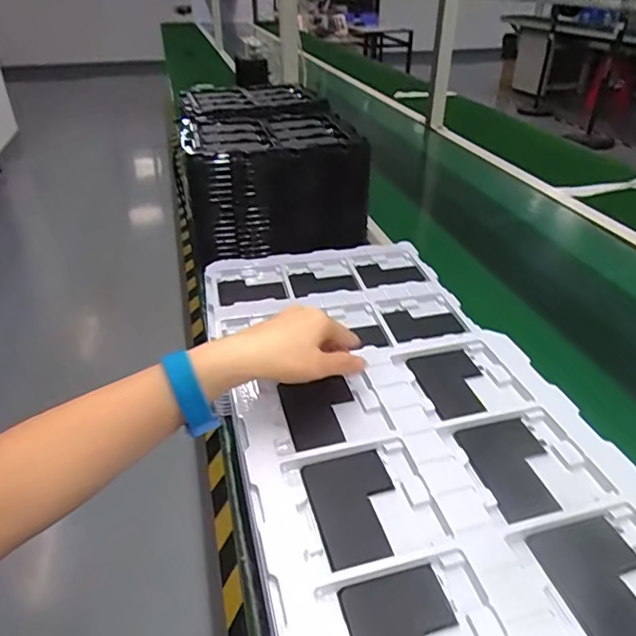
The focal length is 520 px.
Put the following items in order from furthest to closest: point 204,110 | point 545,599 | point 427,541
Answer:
point 204,110, point 427,541, point 545,599

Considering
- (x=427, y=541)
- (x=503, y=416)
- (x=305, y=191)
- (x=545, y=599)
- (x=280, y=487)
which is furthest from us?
(x=305, y=191)

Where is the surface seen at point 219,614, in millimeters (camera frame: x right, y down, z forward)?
(-200, 606, 1057)

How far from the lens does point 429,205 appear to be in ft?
5.638

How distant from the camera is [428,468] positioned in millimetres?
390

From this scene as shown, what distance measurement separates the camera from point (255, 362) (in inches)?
15.13

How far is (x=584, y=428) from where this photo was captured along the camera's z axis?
420 millimetres

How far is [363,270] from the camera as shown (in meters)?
0.775

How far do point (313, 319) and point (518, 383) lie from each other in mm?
203

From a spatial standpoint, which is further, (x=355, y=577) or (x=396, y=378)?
(x=396, y=378)

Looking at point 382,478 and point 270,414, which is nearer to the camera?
point 382,478

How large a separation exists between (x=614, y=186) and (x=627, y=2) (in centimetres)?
86.6

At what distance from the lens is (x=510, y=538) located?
342 millimetres

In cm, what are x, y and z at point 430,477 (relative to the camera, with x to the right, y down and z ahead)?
(8.3, 11.8, 38.3)

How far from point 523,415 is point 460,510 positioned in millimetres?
123

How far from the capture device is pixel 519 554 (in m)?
0.333

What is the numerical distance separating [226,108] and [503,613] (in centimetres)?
98.1

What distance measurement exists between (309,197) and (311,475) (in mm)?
542

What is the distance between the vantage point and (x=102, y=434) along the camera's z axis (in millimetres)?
344

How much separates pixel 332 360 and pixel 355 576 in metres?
0.167

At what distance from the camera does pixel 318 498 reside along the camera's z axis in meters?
0.376

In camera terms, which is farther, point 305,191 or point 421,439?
point 305,191

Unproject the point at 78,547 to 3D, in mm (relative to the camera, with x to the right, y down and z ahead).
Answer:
(-483, 465, 1046)
